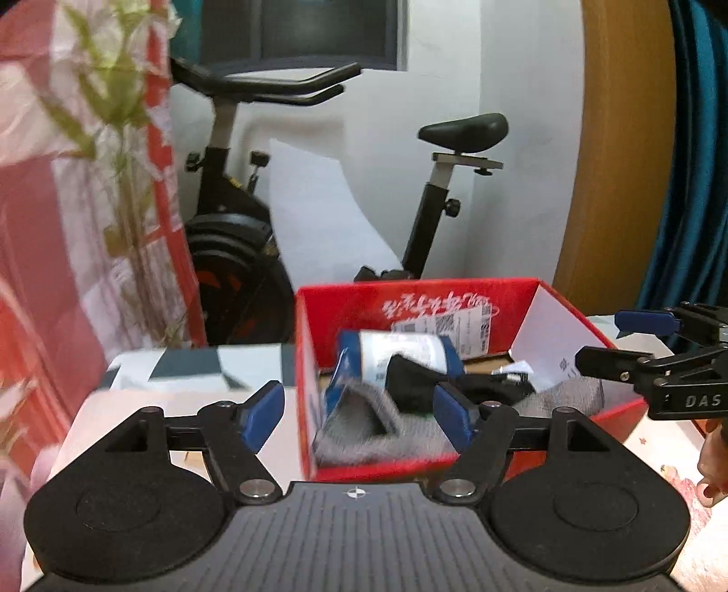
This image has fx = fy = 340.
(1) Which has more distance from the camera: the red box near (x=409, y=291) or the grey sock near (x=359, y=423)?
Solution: The red box.
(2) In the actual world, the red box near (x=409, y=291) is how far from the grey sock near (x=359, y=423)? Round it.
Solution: 19 cm.
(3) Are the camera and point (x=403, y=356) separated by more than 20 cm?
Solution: Yep.
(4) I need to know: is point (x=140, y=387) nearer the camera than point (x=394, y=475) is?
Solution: Nope.
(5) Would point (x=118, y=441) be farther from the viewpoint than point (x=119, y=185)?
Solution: Nope.
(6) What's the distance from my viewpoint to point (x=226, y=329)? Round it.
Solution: 94 cm.
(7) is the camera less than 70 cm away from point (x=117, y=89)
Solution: Yep.
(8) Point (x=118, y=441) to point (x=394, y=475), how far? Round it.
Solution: 15 cm.
